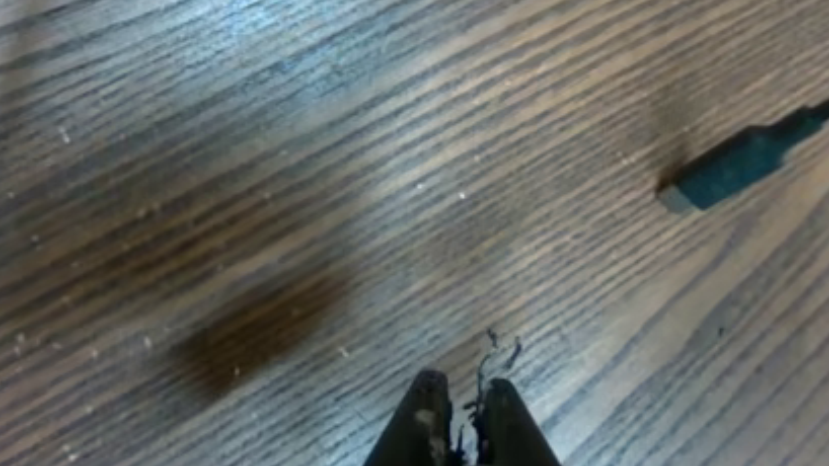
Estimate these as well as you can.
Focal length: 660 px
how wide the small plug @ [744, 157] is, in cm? 1.3
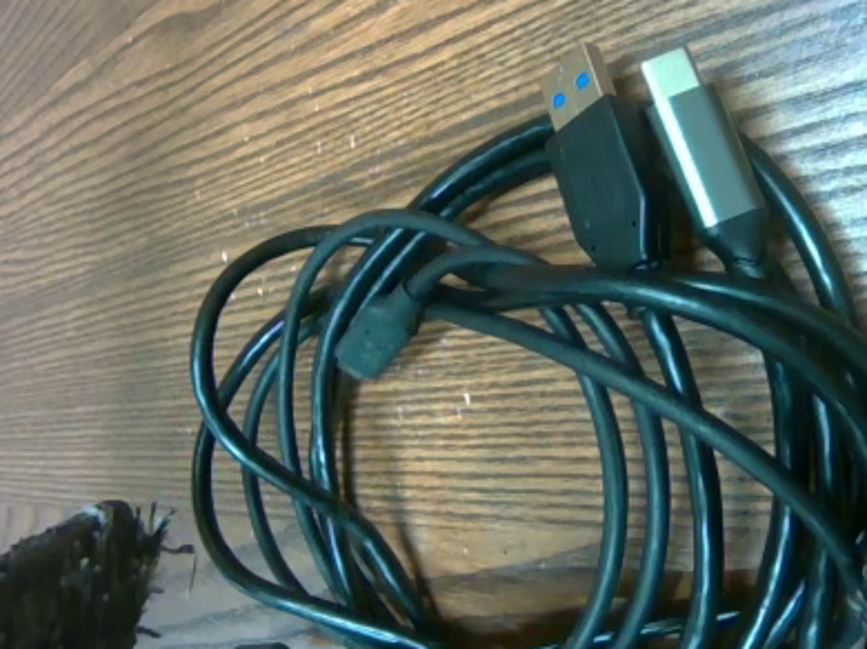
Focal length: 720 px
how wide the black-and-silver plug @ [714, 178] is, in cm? 1.1
